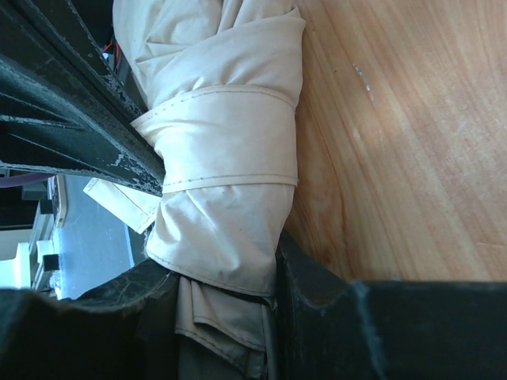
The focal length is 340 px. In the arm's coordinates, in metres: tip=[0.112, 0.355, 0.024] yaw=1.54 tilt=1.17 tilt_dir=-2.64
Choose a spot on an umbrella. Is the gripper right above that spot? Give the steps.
Umbrella: at (211, 51)
Spot straight below the gripper: (266, 227)
Gap right in the image ≈ 0.037 m, ignoring height (the point only appears left of the landing spot because of the viewpoint)
Gap up in the image ≈ 0.055 m
Image right, in the arm's axes = (cos(yaw), sin(yaw)) = (cos(1.54), sin(1.54)) = (0.031, 1.000)
Image up, in the arm's axes = (-sin(yaw), cos(yaw)) = (-1.000, 0.031)
Move = gap right · image right + gap up · image up = 0.037 · (0.031, 1.000) + 0.055 · (-1.000, 0.031) = (-0.054, 0.039) m
Target = tip + move = (0.112, 0.355) + (-0.054, 0.039) = (0.058, 0.394) m
Distance to move = √((-0.054)² + 0.039²) = 0.067 m
Lined up (within 0.02 m)? 0.067 ≥ 0.02, so no
